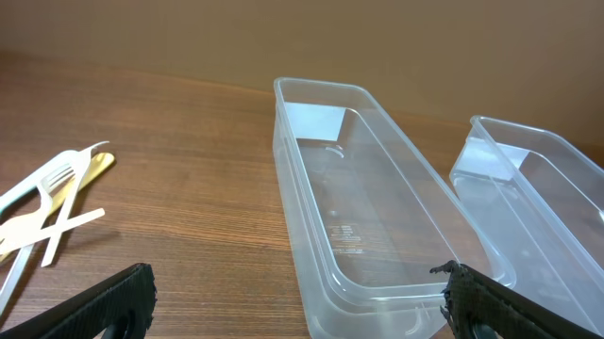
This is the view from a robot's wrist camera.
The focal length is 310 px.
the white plastic utensil at 80,160 distance (gripper tips): 0.337 m
